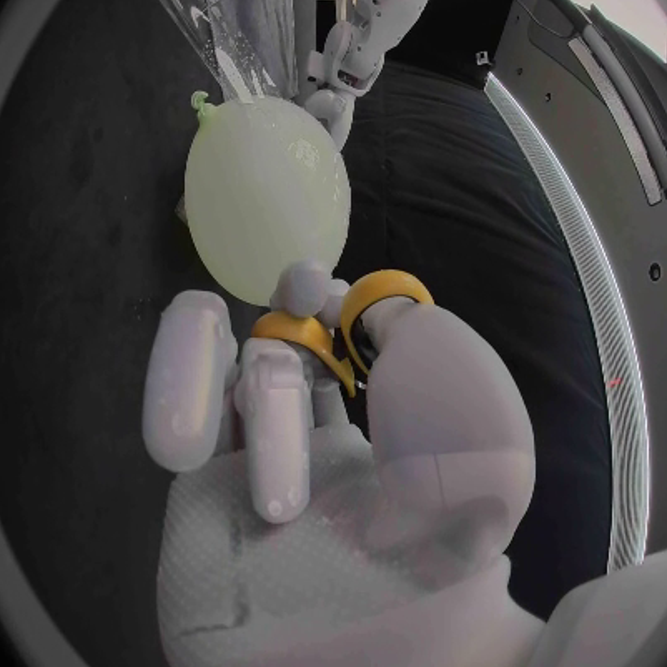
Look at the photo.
The spot at x=378, y=248 has a depth from the camera of 33.3 in.
Of the spot at x=419, y=180 and the spot at x=448, y=113, the one sitting further away is the spot at x=448, y=113.
Relative to the camera, the spot at x=197, y=137 sits at a depth of 5.1 in.
The camera sees the spot at x=419, y=87 at a depth of 55.5 in.
The straight-line distance between the spot at x=193, y=137 and the spot at x=419, y=180 is 44.0 in.
